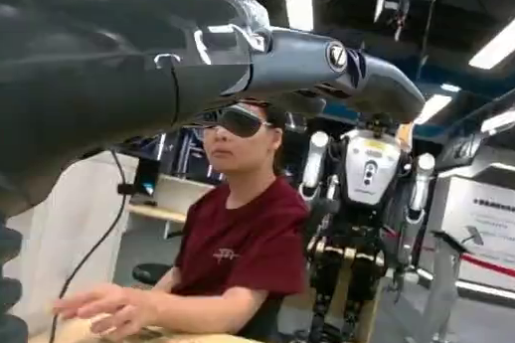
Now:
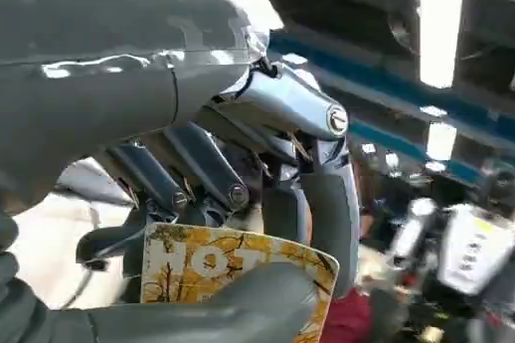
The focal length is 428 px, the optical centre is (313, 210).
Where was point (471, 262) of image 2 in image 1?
[369, 177]
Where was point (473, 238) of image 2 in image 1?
[367, 156]
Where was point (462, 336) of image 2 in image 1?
[375, 241]
